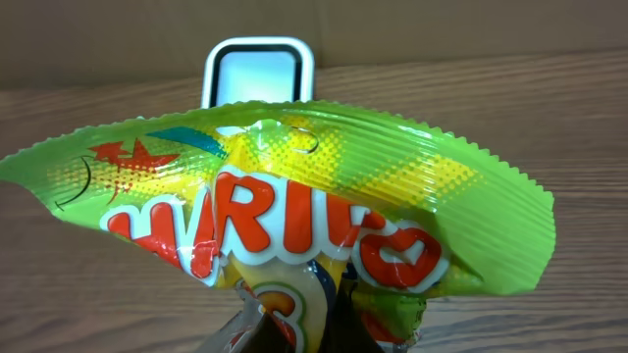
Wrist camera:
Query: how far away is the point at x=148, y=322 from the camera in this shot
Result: approximately 10.0 in
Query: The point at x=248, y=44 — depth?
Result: approximately 9.8 in
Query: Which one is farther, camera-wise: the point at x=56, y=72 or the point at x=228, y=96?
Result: the point at x=56, y=72
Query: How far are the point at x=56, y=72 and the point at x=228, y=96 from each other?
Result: approximately 10.4 in
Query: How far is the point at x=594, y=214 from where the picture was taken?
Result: approximately 10.1 in
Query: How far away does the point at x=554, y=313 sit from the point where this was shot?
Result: approximately 9.0 in
